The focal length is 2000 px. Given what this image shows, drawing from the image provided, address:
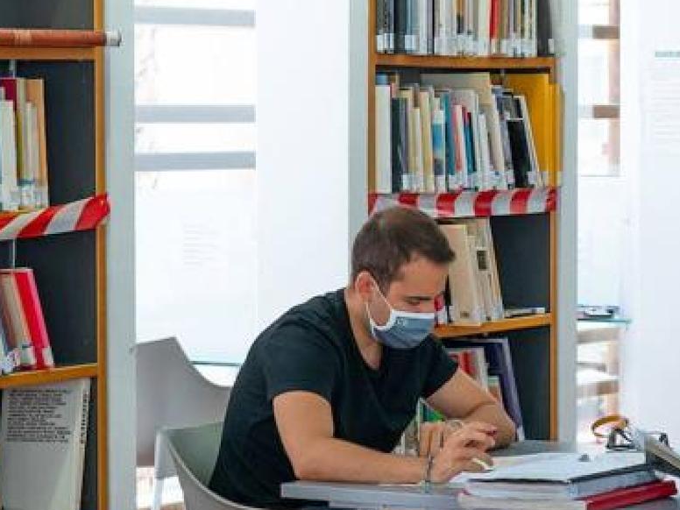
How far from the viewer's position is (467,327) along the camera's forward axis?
602 cm

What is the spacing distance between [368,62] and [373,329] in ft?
5.30

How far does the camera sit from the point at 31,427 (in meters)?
5.02

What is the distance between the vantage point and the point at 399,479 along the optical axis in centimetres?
380

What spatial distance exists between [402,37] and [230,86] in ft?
3.02

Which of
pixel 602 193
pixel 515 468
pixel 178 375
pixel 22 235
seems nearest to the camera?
pixel 515 468

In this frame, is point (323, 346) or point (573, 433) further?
point (573, 433)

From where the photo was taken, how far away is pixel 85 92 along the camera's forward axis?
4964 millimetres

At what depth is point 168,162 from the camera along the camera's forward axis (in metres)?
6.38

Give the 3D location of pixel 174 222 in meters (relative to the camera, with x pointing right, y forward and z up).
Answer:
(-0.53, 6.46, 0.11)

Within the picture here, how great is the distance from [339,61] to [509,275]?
1.23 m

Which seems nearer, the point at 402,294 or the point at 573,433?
the point at 402,294

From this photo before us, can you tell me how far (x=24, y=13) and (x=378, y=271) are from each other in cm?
145

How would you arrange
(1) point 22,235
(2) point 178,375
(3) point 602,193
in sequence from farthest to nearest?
(3) point 602,193
(2) point 178,375
(1) point 22,235

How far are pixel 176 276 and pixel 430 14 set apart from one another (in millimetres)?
1267

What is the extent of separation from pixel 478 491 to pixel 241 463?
719mm

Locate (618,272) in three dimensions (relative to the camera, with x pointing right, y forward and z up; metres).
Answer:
(1.08, 7.71, -0.07)

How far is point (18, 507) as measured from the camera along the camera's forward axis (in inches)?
197

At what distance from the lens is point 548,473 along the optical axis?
357 cm

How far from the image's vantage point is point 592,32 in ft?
25.2

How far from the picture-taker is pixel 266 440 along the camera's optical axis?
4.11 meters

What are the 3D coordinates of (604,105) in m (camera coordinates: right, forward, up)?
(1.02, 7.70, 0.58)

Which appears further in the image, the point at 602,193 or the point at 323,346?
the point at 602,193
